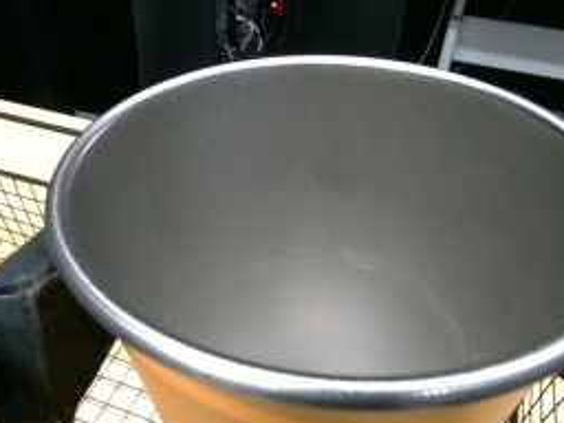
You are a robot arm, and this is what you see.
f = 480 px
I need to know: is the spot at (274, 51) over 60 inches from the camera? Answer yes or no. Yes
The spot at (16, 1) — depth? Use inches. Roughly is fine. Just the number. 48
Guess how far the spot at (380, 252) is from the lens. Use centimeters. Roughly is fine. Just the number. 12
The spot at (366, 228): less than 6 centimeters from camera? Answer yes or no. No
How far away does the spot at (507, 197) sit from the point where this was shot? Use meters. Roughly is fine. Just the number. 0.09
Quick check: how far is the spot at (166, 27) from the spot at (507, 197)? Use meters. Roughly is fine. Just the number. 1.53
